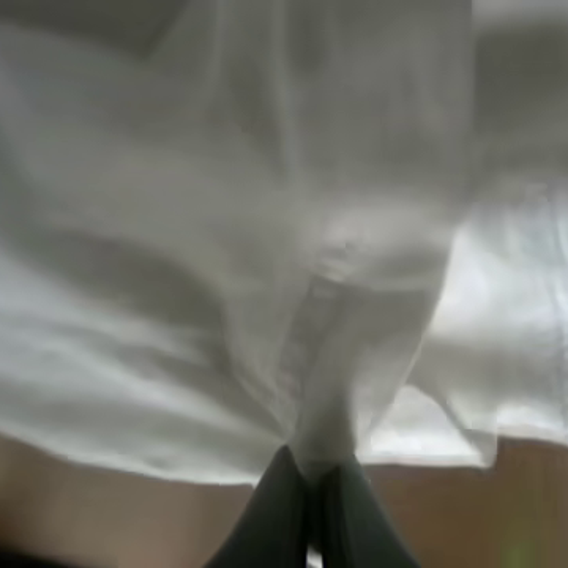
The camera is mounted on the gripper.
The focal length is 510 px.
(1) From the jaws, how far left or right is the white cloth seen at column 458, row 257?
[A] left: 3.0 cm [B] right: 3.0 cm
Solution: B
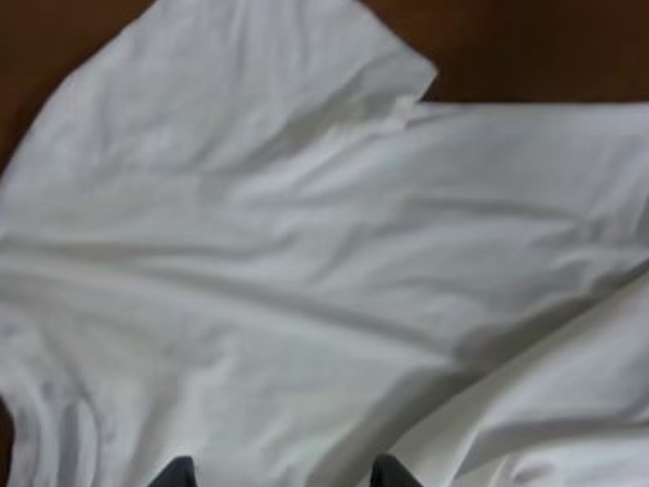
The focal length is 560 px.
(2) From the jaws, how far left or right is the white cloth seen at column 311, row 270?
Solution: right: 1.5 cm
